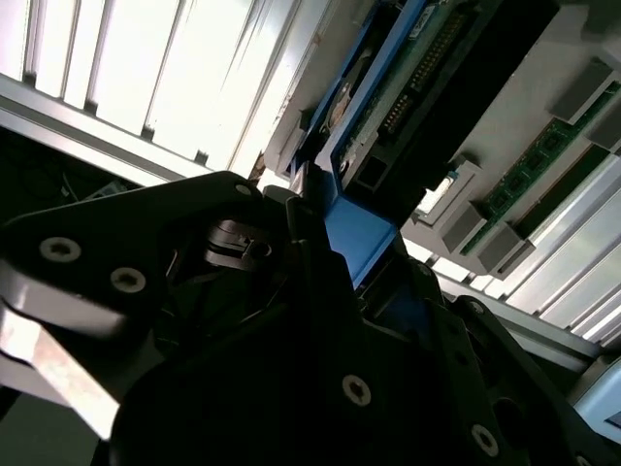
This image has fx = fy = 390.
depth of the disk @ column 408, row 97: 11.0cm.
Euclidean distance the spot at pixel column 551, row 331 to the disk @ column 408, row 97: 34.3cm.
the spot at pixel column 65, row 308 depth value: 6.1cm.
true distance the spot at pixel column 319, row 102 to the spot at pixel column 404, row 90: 13.9cm.
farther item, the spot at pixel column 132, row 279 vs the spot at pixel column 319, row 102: The spot at pixel column 319, row 102.
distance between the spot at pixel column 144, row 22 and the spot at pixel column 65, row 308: 22.9cm.
